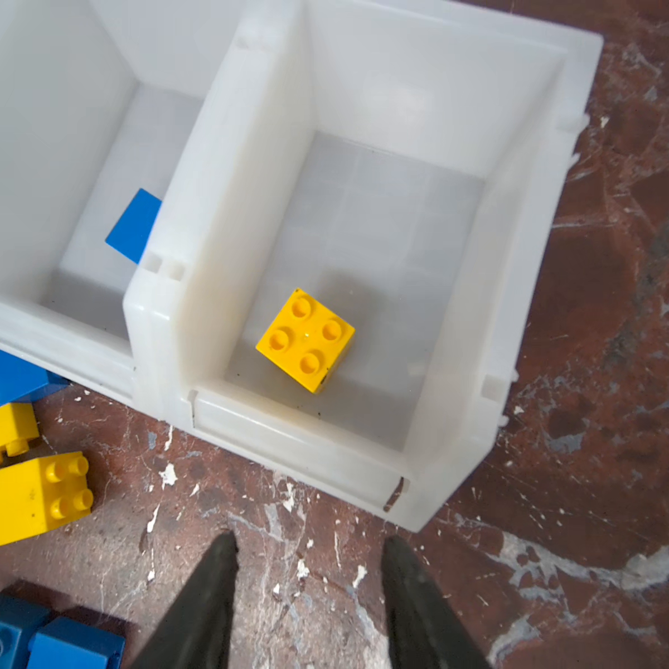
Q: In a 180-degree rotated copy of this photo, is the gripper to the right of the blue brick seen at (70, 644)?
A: No
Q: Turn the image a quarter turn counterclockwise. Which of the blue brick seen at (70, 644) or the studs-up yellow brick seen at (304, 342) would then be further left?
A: The studs-up yellow brick
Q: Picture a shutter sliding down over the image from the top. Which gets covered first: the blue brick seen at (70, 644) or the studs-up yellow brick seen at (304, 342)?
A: The studs-up yellow brick
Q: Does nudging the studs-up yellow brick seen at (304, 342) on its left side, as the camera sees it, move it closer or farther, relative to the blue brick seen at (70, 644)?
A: Farther
